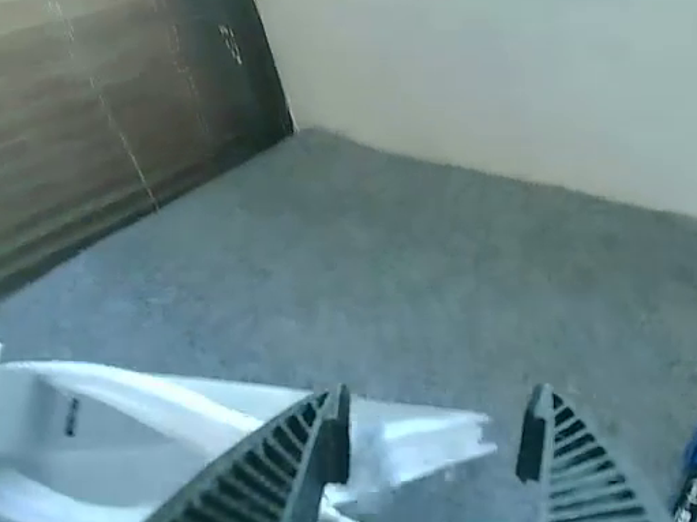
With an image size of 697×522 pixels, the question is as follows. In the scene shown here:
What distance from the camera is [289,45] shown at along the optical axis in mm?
694

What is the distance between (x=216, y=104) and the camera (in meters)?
0.725

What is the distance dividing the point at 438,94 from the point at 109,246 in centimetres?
34.9

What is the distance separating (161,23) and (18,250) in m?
0.269

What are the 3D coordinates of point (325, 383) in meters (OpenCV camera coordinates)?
(-0.015, 0.078, 0.391)

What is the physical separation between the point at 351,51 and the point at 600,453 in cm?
58.6

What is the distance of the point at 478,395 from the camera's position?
35.4cm

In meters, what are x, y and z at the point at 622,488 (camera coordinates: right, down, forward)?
(0.041, 0.034, 0.088)

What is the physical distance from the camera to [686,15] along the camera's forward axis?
1.268ft

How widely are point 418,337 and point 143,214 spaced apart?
414mm

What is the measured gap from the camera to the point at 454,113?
576 mm

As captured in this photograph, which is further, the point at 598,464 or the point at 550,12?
the point at 550,12

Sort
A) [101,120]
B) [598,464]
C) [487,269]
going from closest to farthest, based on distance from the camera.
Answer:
[598,464] → [487,269] → [101,120]

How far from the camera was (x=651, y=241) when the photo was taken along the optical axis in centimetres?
43.6

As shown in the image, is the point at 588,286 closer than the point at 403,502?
No

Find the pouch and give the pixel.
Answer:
(217, 421)

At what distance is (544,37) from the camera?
467mm

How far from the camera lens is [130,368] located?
0.450 metres
